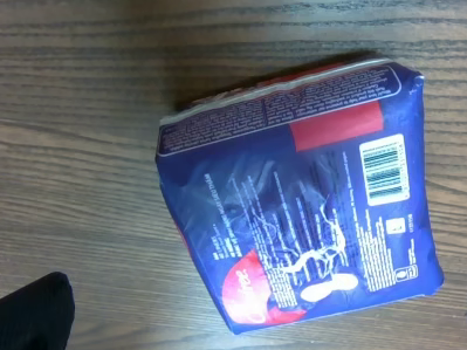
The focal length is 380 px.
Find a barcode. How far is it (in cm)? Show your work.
Position in the image: (383, 151)
Edges: (363, 173), (407, 167)
Apparent size = √((407 − 363)² + (173 − 167)²) = 44 px
True size ≈ 1.9 cm
Distance = focal length × true size ÷ apparent size = 380 × 1.9 ÷ 44 = 16.4 cm
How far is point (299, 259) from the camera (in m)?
0.185
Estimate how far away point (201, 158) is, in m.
0.163
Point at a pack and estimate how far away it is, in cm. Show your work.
Position in the image: (289, 158)
Edges: (176, 222), (424, 171)
Apparent size = √((424 − 176)² + (222 − 171)²) = 253 px
True size ≈ 11.4 cm
Distance = focal length × true size ÷ apparent size = 380 × 11.4 ÷ 253 = 17.1 cm
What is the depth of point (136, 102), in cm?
20.9
